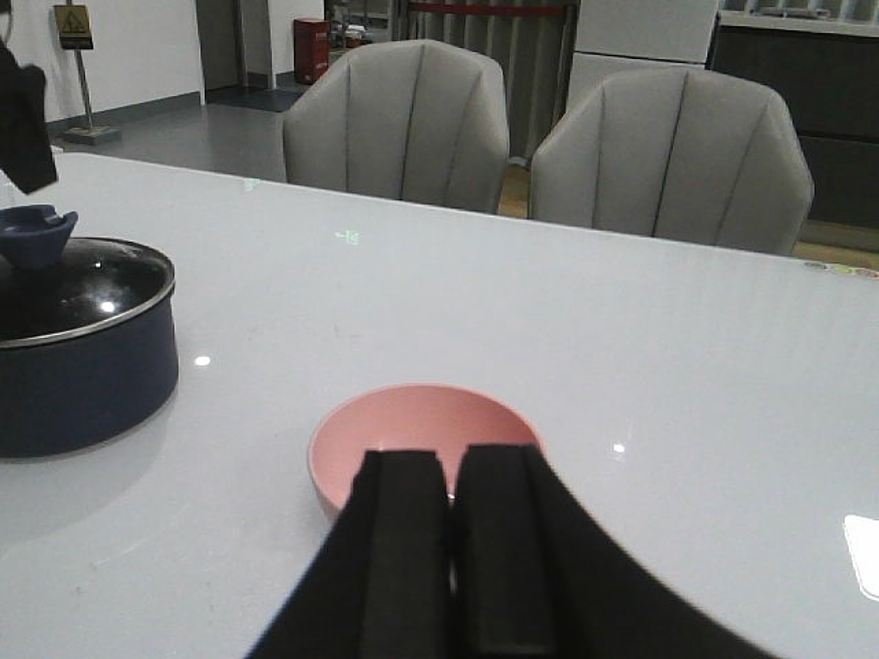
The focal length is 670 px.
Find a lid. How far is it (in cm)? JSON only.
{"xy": [105, 280], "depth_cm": 48.0}
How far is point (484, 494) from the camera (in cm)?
9.5
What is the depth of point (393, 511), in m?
0.093
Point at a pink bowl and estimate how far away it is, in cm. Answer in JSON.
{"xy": [429, 418], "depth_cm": 44.8}
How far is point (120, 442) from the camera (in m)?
0.467
